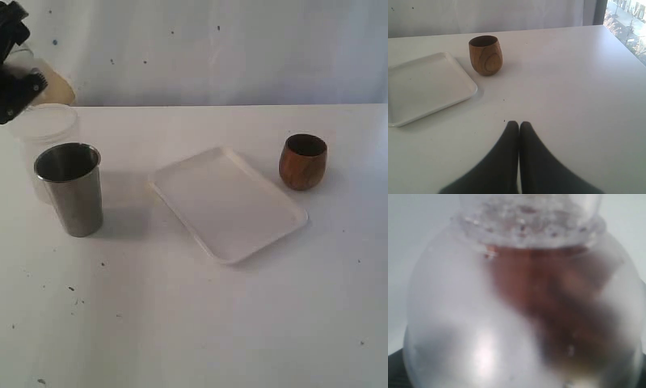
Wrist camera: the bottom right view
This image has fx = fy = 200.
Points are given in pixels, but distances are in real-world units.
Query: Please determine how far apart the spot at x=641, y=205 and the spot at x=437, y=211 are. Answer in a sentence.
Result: Measured in 3D, the distance from the spot at x=641, y=205 to the spot at x=437, y=211 is 317 mm.
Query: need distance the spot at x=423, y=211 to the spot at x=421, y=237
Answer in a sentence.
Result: The estimated distance from the spot at x=421, y=237 to the spot at x=423, y=211 is 40 mm.
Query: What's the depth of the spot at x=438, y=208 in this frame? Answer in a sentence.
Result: In camera coordinates, the spot at x=438, y=208 has a depth of 322 mm.
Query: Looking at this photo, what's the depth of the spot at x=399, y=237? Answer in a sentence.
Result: The camera depth at the spot at x=399, y=237 is 312 mm.
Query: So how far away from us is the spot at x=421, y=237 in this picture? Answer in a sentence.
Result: The spot at x=421, y=237 sits 321 mm from the camera.
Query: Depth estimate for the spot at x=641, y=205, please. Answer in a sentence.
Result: The depth of the spot at x=641, y=205 is 306 mm.
